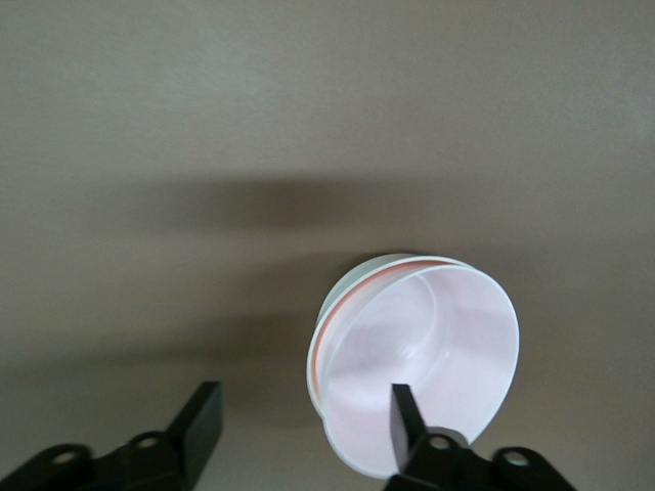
> So how far is the spot at pixel (620, 38) from the spot at pixel (245, 248) in cm? A rough figure will do. Leave out the unit.
24
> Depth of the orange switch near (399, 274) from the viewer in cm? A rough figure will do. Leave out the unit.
Not visible.
> Give the pixel coordinates of a pale pink bowl.
(430, 349)
